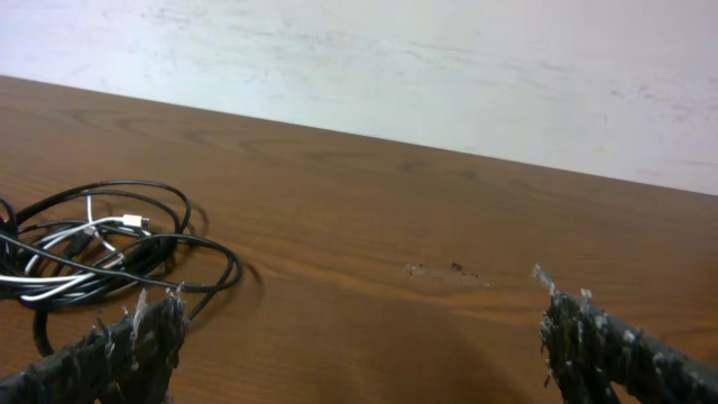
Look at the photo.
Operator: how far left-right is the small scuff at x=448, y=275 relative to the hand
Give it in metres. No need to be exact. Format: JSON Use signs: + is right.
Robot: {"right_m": 0.09}
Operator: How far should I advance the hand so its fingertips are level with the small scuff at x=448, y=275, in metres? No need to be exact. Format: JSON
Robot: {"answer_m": 0.22}
